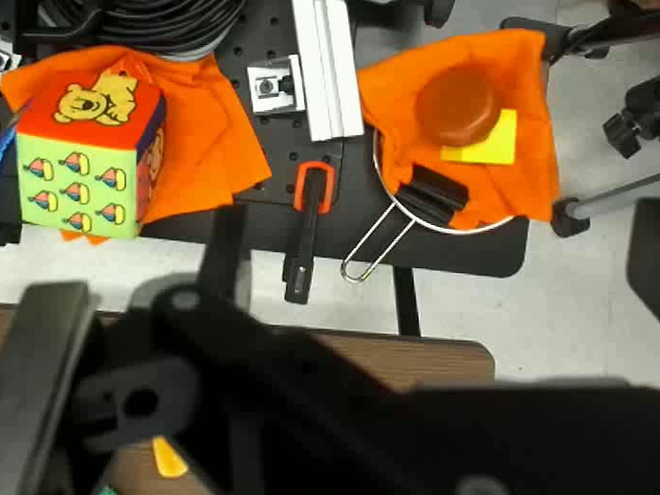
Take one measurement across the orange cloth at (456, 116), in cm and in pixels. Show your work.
True size ≈ 14.7 cm
Edges: (449, 39), (468, 228)
Size in the image = √((468 - 449)² + (228 - 39)²) = 190 px
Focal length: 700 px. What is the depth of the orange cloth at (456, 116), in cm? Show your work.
Distance from the camera = focal length × true size / size in the image = 700 × 14.7 / 190 = 54.2 cm
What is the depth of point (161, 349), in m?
0.110
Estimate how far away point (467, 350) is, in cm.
58.0
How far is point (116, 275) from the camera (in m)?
1.232
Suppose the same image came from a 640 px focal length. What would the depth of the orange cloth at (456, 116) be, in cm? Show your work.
Distance from the camera = focal length × true size / size in the image = 640 × 14.7 / 190 = 49.5 cm
